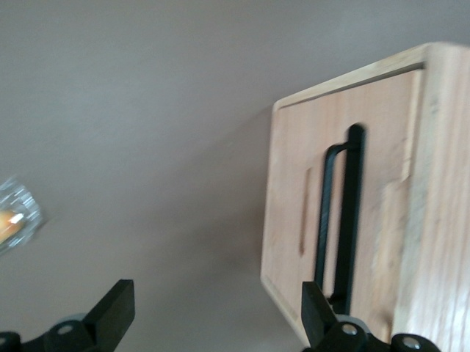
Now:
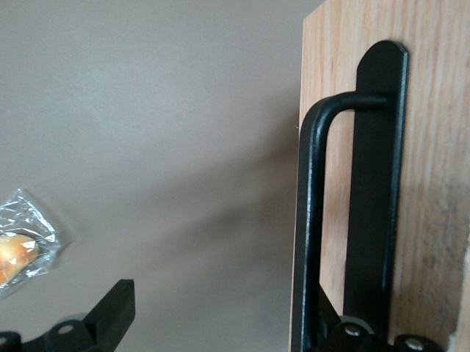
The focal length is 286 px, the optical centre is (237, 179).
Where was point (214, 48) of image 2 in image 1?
[167, 82]
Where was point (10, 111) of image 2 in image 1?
[9, 119]
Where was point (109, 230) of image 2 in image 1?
[79, 213]
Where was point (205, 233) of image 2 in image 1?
[155, 219]
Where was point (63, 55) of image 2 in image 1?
[53, 81]
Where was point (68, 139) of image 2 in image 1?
[52, 142]
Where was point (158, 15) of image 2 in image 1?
[126, 57]
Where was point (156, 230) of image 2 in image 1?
[116, 215]
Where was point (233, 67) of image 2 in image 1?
[181, 96]
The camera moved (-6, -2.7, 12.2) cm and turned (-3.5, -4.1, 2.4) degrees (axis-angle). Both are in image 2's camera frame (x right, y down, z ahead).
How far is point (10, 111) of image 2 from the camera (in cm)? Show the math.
Same point in image 1: (9, 119)
Lens distortion: small
Corrected for the turn = (9, 119) rotated by (3.5, 4.1, -2.4) degrees = (35, 113)
Parallax in x = 35 − 10 = 25 px
Pixels from centre = 35 − 237 = -202 px
Depth = (focal length × move right − pixels from centre × move ahead) / parallax = (286 × (-6) − (-202) × 12.2) / 25 = (-1716 − (-2464.4)) / 25 = 748.4 / 25 = 29.9 cm
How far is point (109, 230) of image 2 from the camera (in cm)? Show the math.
Same point in image 1: (79, 213)
Lens distortion: small
Corrected for the turn = (79, 213) rotated by (3.5, 4.1, -2.4) degrees = (107, 200)
Parallax in y = 200 − 230 = -30 px
Pixels from centre = 200 − 179 = 21 px
Depth = (focal length × move down − pixels from centre × move ahead) / parallax = (286 × (-2.7) − 21 × 12.2) / (-30) = (-772.2 − 256.2) / (-30) = -1028.4 / (-30) = 34.3 cm
